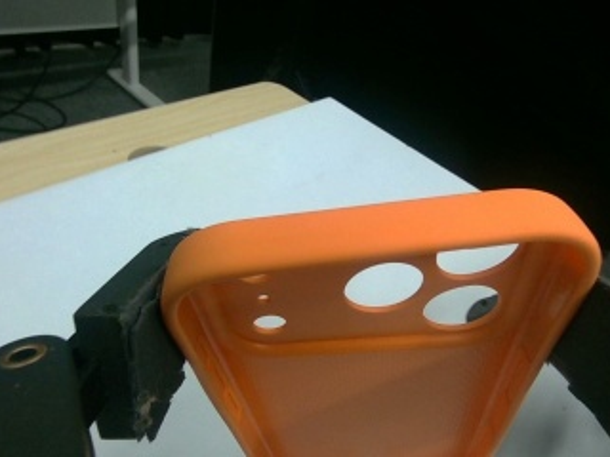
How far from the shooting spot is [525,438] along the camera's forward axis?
254mm

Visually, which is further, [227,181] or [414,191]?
[414,191]

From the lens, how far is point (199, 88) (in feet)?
6.15

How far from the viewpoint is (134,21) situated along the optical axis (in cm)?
156.1

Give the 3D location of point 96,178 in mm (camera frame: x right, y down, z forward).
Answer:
(-166, -40, 337)

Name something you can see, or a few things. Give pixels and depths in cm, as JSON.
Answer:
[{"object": "case", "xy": [380, 286], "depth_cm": 31.9}]

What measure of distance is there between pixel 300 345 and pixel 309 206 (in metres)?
0.28

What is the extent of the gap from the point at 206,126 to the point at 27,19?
1.34 m

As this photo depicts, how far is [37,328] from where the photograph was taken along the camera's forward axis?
238 millimetres

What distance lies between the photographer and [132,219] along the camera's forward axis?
1.026 feet

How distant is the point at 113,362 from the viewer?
0.07m

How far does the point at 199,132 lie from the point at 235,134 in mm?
50

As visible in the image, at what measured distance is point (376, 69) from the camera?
91.6 centimetres

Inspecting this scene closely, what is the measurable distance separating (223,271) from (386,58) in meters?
0.92

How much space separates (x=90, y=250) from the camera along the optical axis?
28.4 centimetres

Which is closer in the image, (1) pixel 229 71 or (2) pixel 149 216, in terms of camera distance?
(2) pixel 149 216

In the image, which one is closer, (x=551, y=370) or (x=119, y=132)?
(x=551, y=370)

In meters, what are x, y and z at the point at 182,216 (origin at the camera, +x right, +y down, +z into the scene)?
(-0.095, -0.010, 0.326)
